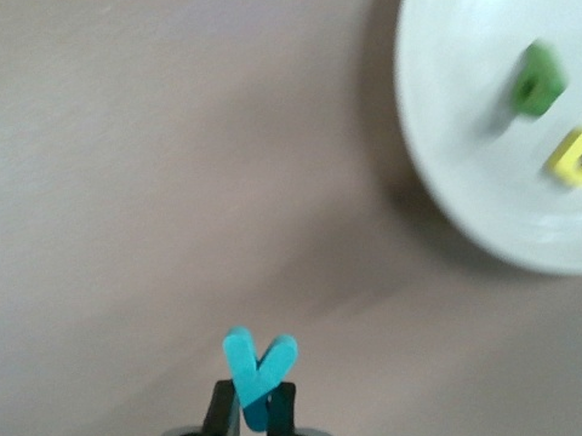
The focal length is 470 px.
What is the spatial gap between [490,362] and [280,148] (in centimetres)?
16.7

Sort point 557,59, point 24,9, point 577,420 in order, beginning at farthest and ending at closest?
point 577,420, point 557,59, point 24,9

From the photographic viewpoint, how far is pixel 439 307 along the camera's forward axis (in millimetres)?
246

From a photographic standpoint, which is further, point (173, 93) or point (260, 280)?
point (260, 280)

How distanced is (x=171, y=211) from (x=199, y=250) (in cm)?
2.3

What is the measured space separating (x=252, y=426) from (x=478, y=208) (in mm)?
143

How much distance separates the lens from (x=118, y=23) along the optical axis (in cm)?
19.9

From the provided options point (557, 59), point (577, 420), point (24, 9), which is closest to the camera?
point (24, 9)

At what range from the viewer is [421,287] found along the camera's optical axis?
0.796 ft

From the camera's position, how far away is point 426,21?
20.3 cm

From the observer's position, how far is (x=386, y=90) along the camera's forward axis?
21.9cm

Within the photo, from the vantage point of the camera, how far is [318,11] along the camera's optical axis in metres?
0.208

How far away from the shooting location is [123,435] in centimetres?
23.9

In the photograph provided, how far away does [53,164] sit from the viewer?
0.207 meters

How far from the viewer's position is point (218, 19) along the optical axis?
0.668 ft

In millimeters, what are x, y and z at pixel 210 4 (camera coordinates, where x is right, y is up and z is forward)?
(-34, 90, 202)

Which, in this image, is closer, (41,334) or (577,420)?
(41,334)

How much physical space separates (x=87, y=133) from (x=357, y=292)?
148 millimetres

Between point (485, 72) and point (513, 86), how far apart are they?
0.053ft

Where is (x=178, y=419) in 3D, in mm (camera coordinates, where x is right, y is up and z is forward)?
(-59, -107, 241)

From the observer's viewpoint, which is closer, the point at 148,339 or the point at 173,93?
the point at 173,93

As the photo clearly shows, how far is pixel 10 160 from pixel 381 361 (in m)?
0.205

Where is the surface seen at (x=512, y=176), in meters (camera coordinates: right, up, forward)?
(0.108, 0.020, 0.230)
